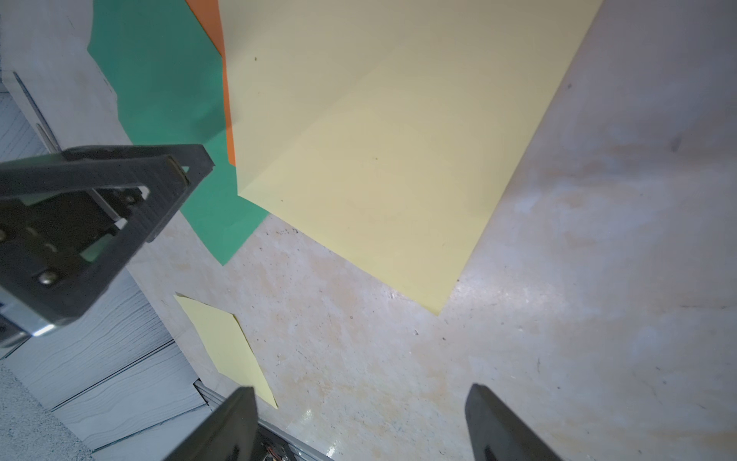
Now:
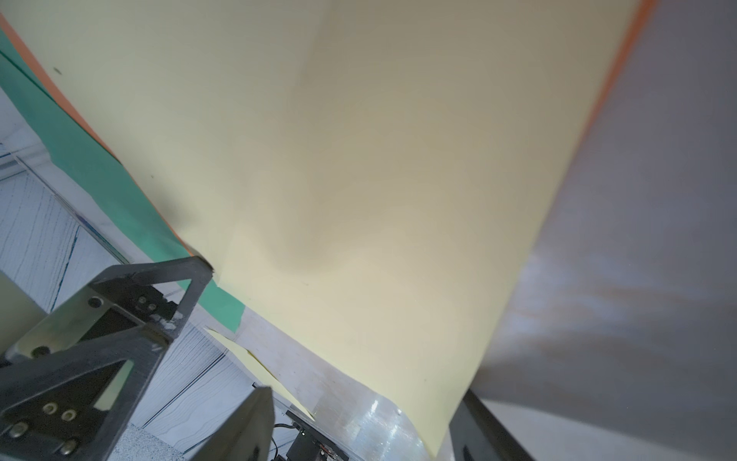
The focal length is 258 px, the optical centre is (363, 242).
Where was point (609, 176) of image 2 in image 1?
[628, 74]
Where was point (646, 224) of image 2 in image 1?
[638, 98]
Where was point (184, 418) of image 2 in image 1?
[108, 406]
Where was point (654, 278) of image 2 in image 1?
[638, 129]
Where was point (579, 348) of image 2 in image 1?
[593, 190]
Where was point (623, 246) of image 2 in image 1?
[627, 111]
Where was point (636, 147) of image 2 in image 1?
[640, 59]
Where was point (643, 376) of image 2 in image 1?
[623, 202]
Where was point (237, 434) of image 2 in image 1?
on the gripper
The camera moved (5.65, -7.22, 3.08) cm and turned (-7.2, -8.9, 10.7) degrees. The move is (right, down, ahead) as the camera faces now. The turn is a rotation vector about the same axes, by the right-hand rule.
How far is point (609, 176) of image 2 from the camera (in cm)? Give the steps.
Same point in image 1: (628, 74)
Lens distortion: small, but non-square pixels can throw off triangulation
Depth by eye: about 3.5 cm
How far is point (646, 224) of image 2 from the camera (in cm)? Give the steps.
Same point in image 1: (638, 98)
Lens distortion: small, but non-square pixels can throw off triangulation
Depth by eye: about 3.6 cm
